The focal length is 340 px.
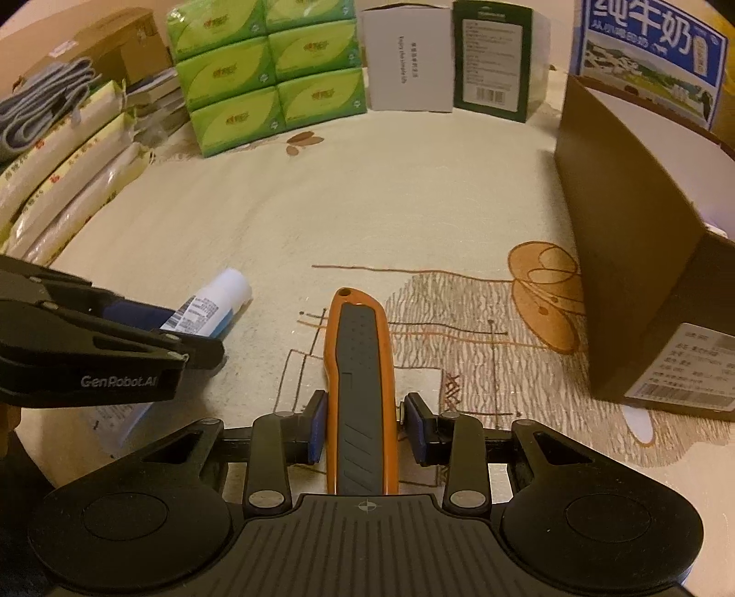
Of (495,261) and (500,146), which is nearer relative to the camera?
(495,261)

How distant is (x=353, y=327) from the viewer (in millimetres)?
155

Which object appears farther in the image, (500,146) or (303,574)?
(500,146)

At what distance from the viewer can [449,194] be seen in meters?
0.30

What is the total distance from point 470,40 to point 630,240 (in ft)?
1.50

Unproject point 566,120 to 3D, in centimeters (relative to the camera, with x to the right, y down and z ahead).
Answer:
(21.8, -21.6, 28.3)

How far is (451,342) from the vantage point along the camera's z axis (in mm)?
195

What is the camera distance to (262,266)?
0.831 ft

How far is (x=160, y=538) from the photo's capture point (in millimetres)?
41

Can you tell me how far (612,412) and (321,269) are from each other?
0.21m

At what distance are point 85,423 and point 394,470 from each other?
0.22m

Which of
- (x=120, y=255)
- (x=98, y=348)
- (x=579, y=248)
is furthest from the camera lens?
(x=120, y=255)

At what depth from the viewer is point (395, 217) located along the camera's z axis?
281 millimetres

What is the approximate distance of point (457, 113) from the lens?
1.518ft

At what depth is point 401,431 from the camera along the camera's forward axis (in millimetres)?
139

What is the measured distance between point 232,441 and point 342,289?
103mm

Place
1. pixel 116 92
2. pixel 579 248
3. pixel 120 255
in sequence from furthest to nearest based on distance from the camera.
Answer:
pixel 116 92
pixel 120 255
pixel 579 248

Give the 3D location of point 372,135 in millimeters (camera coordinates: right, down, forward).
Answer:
(7, -243, 411)

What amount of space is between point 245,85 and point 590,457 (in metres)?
0.53

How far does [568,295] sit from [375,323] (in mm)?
149

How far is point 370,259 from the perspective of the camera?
0.813 feet

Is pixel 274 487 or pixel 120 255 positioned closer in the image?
pixel 274 487

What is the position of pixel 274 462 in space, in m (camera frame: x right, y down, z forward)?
(-0.021, 0.032, 0.070)
